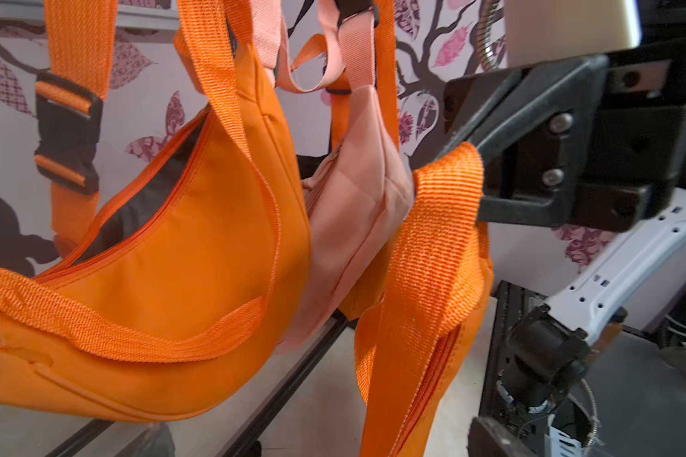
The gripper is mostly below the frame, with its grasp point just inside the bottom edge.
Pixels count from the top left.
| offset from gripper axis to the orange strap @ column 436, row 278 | right: 38 mm; up: 40 mm |
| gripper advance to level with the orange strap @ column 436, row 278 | 25 mm |
